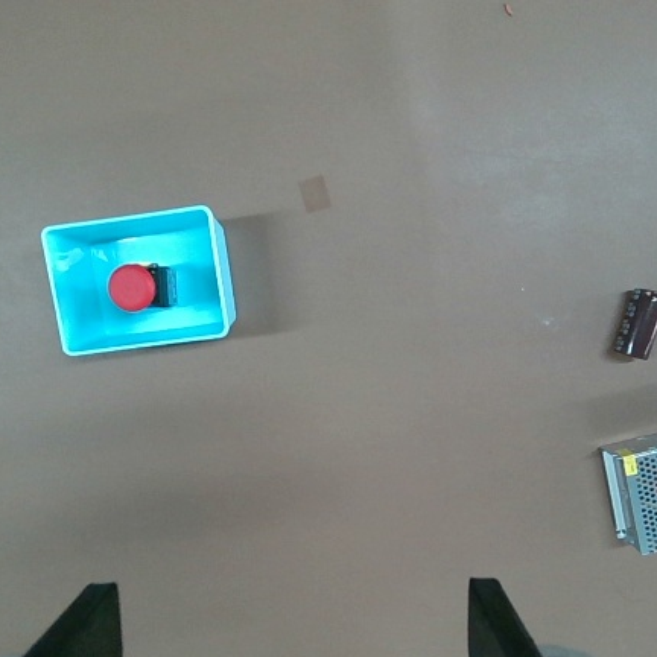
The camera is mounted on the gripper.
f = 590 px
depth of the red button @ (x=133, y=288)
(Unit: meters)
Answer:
Estimated at 0.479 m.
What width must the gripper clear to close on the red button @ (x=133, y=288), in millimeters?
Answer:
38 mm or so.
